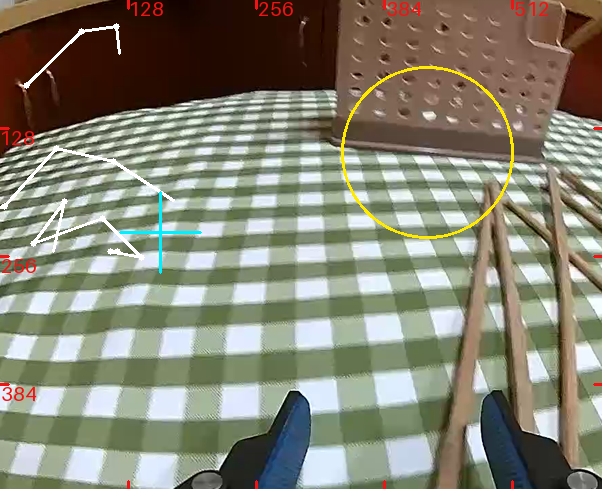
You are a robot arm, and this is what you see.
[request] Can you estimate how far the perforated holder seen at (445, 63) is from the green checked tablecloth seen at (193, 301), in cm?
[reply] Best guess: 23.6 centimetres.
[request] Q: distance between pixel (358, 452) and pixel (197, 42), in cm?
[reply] roughly 90.7 centimetres
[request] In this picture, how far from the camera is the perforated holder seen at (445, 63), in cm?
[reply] Maybe 27.6 centimetres.
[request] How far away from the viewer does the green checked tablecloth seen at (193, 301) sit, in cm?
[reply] It's roughly 18.8 centimetres from the lens.
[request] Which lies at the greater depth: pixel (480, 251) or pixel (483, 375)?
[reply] That's pixel (480, 251).
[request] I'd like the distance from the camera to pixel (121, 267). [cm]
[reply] I'd say 21.4 centimetres.
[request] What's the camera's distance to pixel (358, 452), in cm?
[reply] The camera is 12.5 centimetres from pixel (358, 452).
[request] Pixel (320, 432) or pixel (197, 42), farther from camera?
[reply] Pixel (197, 42) is farther.
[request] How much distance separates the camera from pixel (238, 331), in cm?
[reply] Somewhere near 17.2 centimetres.
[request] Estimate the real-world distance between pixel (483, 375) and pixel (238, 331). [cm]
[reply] Approximately 10.1 centimetres.
